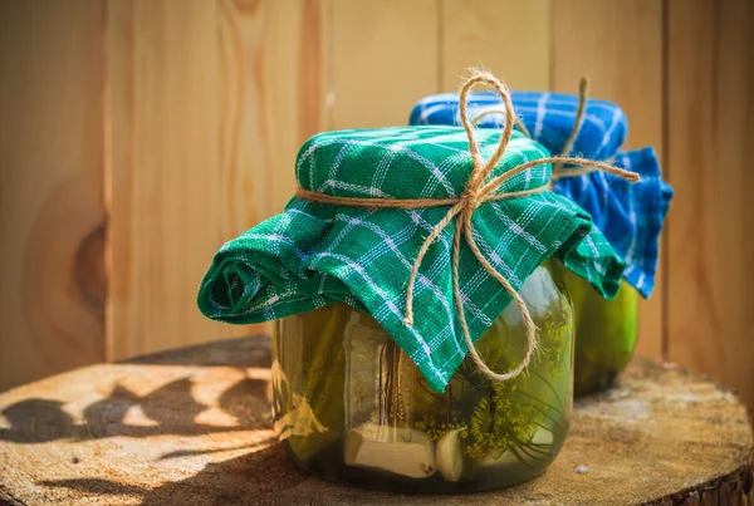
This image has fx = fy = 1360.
What is the true 3D distance from the twine string at (466,212) to the glass jar at (414,422)?
A: 3.1 inches B: 16.7 inches C: 5.4 inches D: 9.5 inches
A: 3.1 inches
The green checkered cloth at (395,240) — depth?
A: 39.6 inches B: 9.1 inches C: 19.0 inches D: 4.4 inches
C: 19.0 inches
Okay, how far behind the twine string at (466,212) does the blue checkered cloth at (588,190) sit?
A: 2.7 inches B: 5.2 inches C: 10.0 inches D: 1.4 inches
B: 5.2 inches
